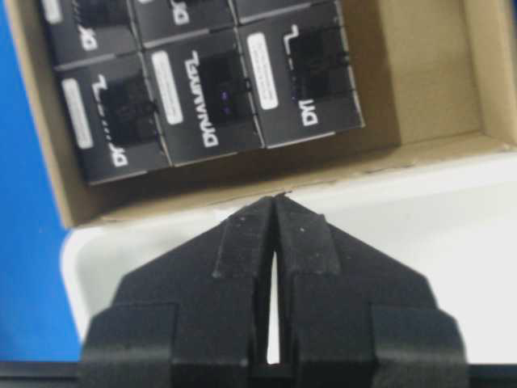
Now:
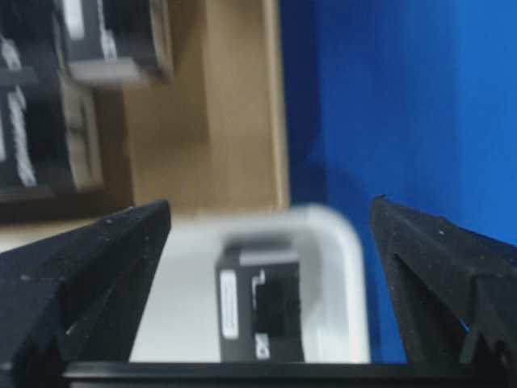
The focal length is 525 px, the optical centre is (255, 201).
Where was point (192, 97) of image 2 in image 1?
[369, 25]
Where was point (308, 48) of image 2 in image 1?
out of view
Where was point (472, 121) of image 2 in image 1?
out of view
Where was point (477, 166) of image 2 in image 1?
out of view
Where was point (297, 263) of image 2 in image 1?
out of view
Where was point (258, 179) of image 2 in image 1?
[455, 111]
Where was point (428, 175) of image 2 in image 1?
out of view
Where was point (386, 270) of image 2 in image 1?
on the gripper
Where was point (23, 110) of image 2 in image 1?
[196, 71]
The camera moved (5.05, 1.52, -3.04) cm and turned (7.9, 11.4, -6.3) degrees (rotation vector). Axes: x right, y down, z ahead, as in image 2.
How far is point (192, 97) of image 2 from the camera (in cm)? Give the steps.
Match in image 1: (369, 25)
Lens distortion: small
Without the rotation = (369, 25) rotated by (-7.9, -11.4, 6.3) degrees = (274, 113)
Disparity in x = 274 - 192 = 82 px
Pixels from centre = 274 - 255 = 19 px
Depth = (focal length × move right - pixels from centre × move ahead) / disparity = (525 × 5.05 - 19 × (-3.04)) / 82 = (2651.25 - (-57.76)) / 82 = 2709.01 / 82 = 33.0 cm
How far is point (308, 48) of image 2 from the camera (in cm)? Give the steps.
Match in image 1: out of view, so can't triangulate
Depth by eye ≈ 32.9 cm
